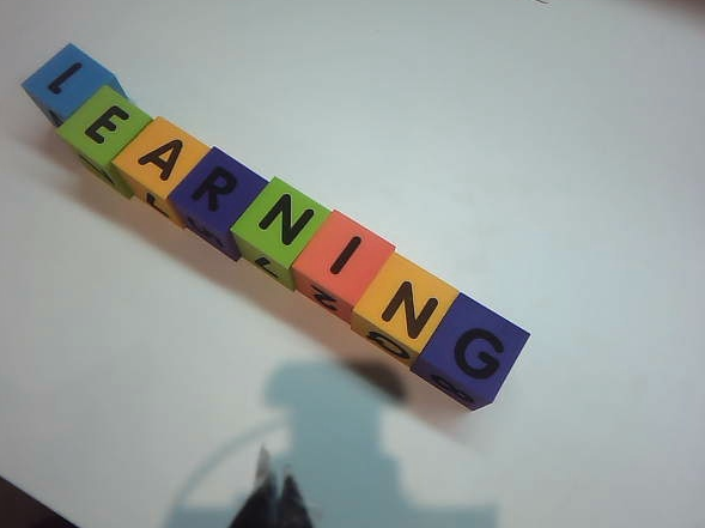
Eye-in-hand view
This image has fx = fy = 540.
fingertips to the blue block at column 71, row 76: 0.409 m
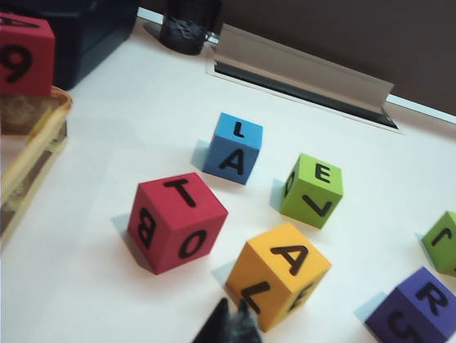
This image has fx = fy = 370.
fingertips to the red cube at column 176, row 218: 0.178 m
